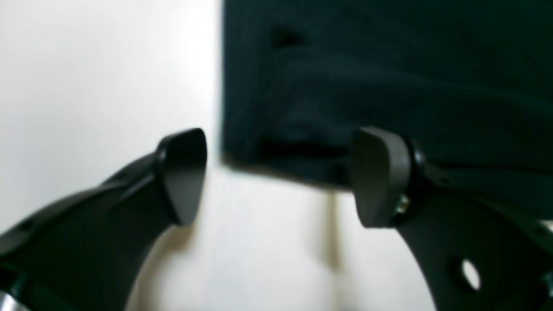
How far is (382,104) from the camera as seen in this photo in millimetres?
143

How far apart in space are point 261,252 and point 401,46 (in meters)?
0.174

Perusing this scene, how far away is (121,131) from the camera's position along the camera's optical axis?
135mm

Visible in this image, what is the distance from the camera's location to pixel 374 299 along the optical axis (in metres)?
0.145

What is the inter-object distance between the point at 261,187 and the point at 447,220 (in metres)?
0.098

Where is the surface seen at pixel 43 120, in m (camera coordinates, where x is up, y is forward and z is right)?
(0.021, 0.129, -0.133)

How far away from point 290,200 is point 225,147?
5.1cm

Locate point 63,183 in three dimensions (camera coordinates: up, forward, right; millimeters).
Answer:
(-14, 128, -120)

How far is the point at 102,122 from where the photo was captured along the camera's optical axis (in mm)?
134

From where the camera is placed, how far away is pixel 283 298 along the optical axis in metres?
0.139

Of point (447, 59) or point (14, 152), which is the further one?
point (447, 59)

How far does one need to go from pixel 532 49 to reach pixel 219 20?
0.252 metres

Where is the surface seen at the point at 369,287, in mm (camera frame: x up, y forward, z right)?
(-81, 145, 55)

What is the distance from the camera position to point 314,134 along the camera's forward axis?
131 mm

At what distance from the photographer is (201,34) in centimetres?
14.6

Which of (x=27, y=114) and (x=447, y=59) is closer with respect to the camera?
(x=27, y=114)

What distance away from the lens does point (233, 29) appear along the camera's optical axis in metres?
0.148

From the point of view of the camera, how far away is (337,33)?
0.527 feet

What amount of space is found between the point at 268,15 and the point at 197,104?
2.96 inches

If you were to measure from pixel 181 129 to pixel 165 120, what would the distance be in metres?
0.011
